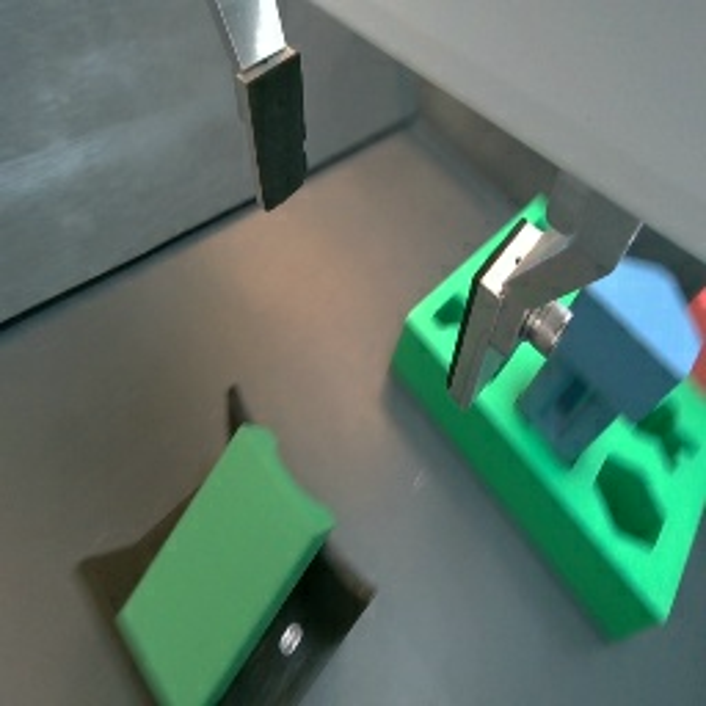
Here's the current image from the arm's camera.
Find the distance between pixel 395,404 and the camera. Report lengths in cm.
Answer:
Approximately 36.7 centimeters
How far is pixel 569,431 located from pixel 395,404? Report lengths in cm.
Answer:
Approximately 13.3 centimeters
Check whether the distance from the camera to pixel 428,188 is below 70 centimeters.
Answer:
Yes
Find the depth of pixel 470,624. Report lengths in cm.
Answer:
Approximately 29.4 centimeters
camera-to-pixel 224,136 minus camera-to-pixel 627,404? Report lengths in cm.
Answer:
Approximately 16.5 centimeters
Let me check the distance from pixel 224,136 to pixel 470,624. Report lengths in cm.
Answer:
Approximately 38.3 centimeters
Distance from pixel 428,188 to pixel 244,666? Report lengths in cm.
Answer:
Approximately 42.8 centimeters
